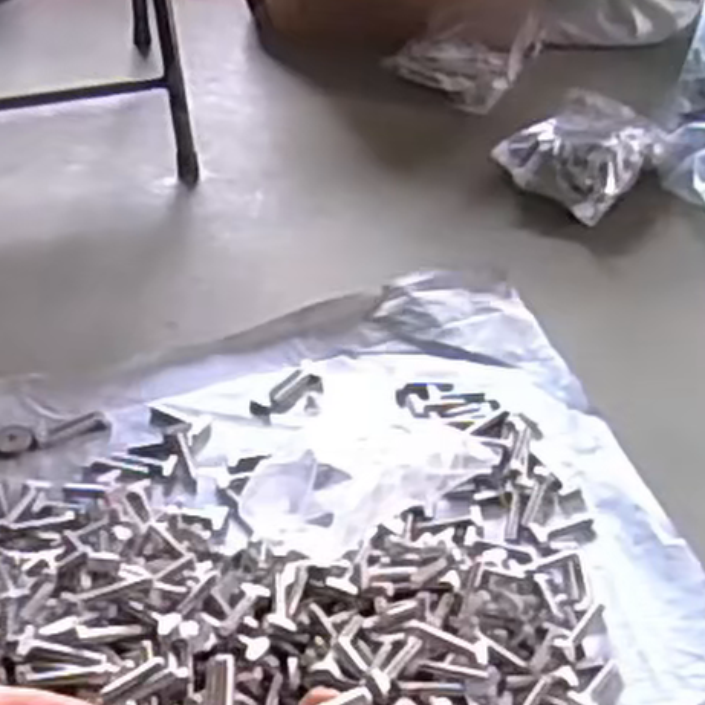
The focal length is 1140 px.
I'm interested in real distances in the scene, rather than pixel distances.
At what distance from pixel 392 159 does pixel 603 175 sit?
27.4cm

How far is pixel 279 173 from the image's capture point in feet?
4.25

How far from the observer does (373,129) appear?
4.608 ft

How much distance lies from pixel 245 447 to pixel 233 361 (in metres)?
0.11

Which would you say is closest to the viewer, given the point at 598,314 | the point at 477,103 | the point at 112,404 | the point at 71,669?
the point at 71,669

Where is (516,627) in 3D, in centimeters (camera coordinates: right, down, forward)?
(11.9, 19.9, 82.1)

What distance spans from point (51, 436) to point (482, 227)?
499 millimetres

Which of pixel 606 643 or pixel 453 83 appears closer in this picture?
pixel 606 643

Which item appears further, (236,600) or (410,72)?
(410,72)

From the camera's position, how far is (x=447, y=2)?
1.44 m

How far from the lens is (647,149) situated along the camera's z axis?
125.9cm

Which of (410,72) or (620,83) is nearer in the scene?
(410,72)

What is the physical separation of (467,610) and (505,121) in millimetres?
744

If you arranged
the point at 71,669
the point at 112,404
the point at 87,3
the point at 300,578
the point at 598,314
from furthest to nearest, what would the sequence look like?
the point at 87,3, the point at 598,314, the point at 112,404, the point at 300,578, the point at 71,669

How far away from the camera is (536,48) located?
147.8 cm

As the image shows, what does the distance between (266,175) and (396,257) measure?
0.675 ft

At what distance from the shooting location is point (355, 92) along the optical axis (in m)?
1.43

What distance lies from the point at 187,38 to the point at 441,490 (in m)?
0.81

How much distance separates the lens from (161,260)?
1174 millimetres

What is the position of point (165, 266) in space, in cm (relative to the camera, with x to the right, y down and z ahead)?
(-18.6, -8.6, 116.7)

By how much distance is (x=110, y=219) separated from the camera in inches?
48.42

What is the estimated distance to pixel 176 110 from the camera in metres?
1.27

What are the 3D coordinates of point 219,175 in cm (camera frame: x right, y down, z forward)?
(-14.5, -19.6, 127.6)
